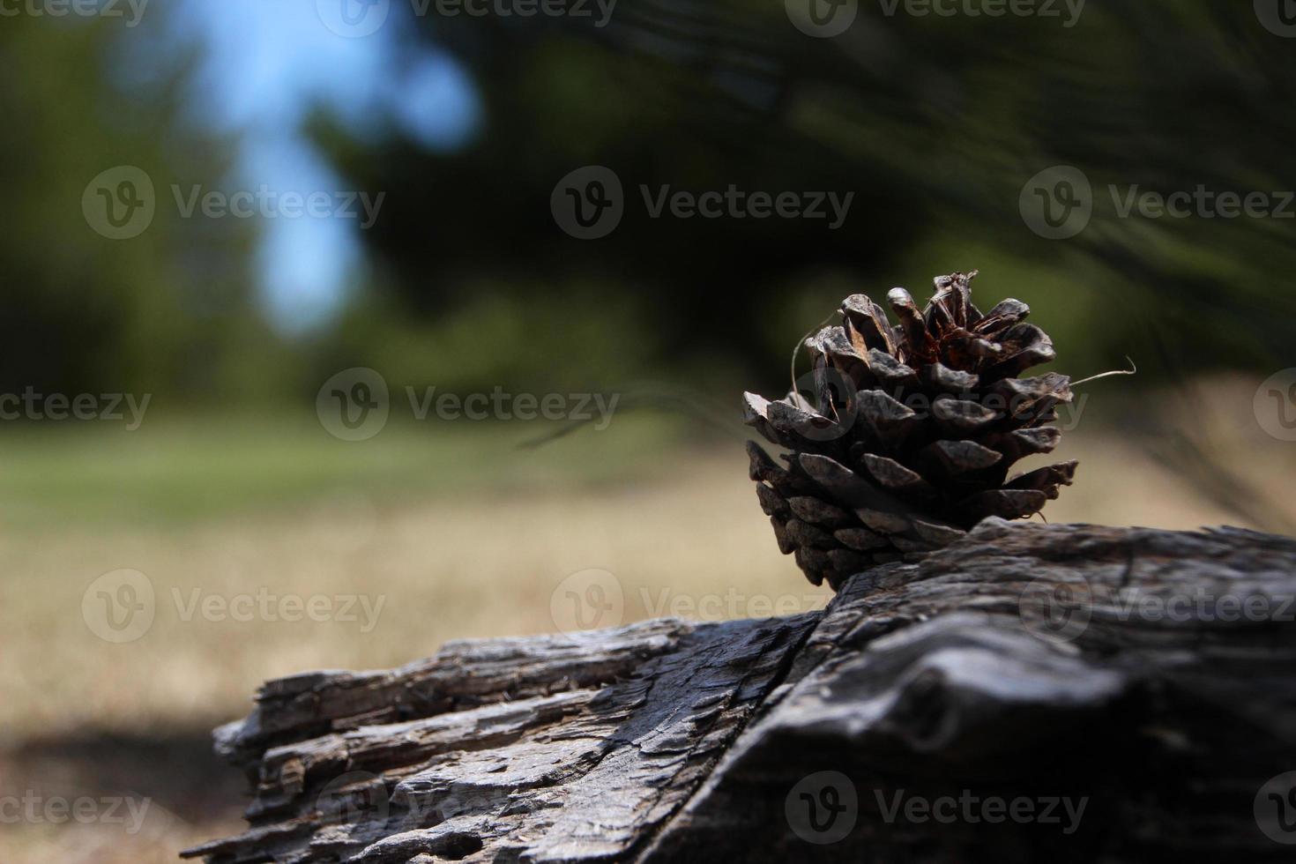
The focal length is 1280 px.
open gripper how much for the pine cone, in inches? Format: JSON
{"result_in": 2.4}
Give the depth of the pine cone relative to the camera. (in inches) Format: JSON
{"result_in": 9.0}
